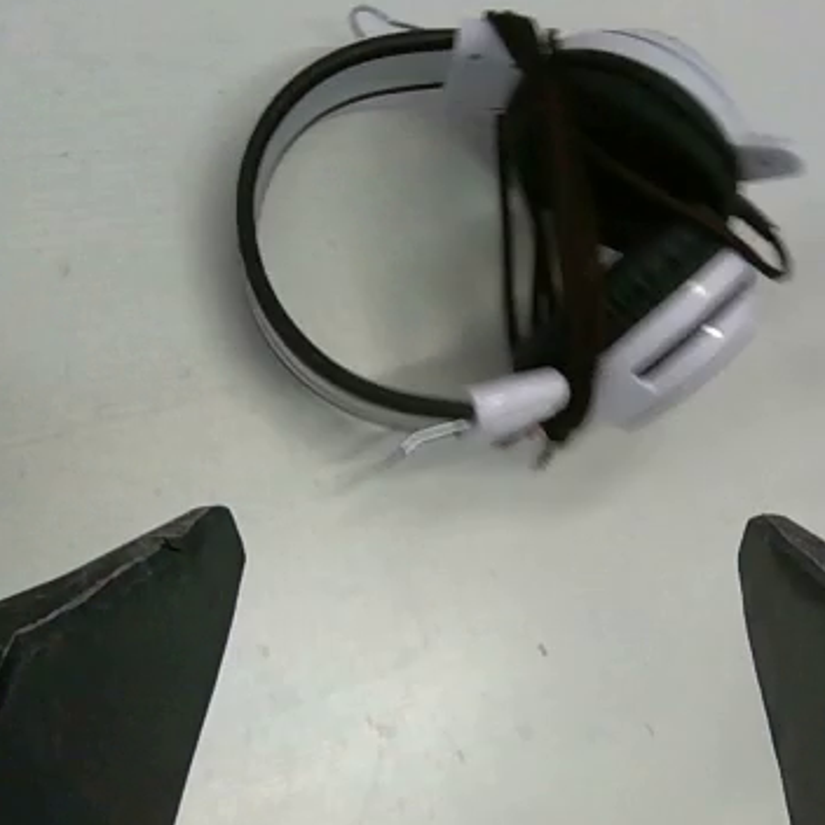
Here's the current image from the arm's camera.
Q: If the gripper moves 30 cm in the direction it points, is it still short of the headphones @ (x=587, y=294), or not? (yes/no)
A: no
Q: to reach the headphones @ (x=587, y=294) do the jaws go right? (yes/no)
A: yes
